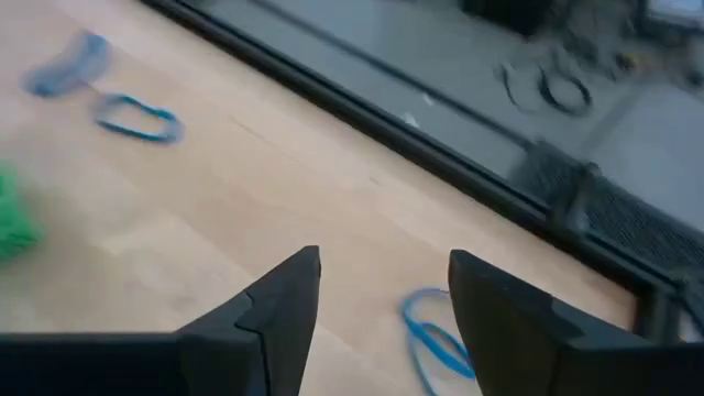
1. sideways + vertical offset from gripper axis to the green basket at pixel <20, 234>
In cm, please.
left 22.1, down 4.3
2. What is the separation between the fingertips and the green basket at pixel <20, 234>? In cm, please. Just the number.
24.8
